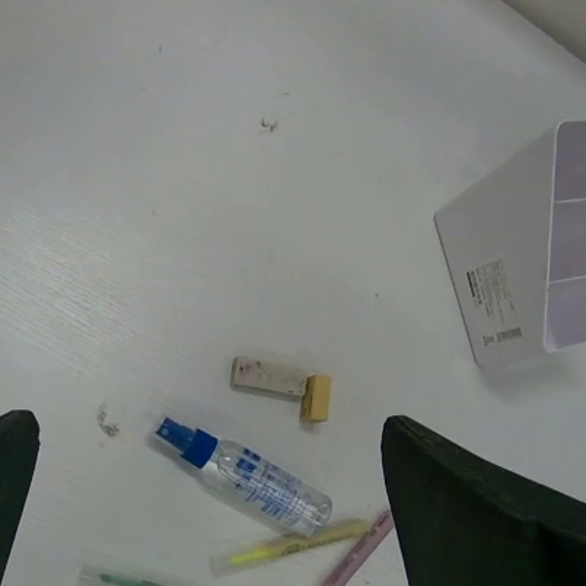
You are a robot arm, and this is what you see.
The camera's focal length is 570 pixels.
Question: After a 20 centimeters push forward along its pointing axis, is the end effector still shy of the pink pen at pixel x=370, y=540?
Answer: Nope.

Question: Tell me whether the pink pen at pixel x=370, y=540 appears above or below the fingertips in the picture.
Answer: Below.

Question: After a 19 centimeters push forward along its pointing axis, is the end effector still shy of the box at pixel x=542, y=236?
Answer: Yep.

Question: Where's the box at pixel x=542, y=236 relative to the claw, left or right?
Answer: Right.

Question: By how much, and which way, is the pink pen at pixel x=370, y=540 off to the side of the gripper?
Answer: 4.3 inches right.

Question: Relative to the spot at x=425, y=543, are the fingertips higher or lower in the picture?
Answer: Higher.

